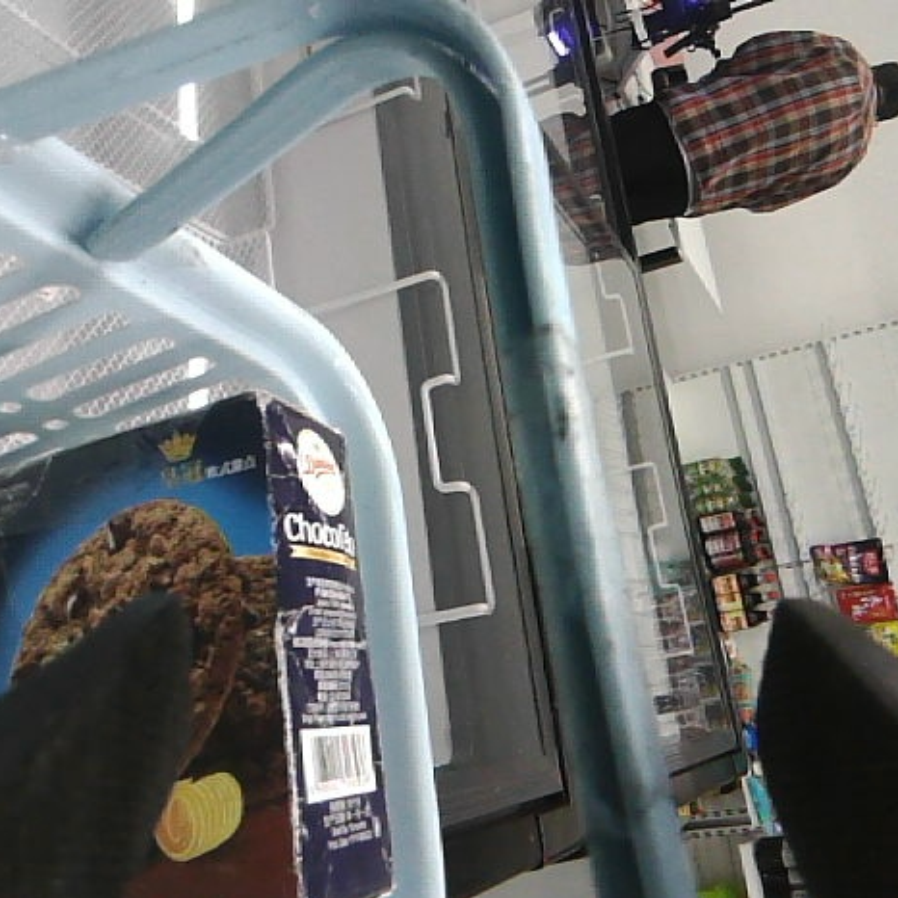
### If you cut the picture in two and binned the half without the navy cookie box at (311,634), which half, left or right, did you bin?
right

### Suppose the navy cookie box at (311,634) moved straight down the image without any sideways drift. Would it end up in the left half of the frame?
yes

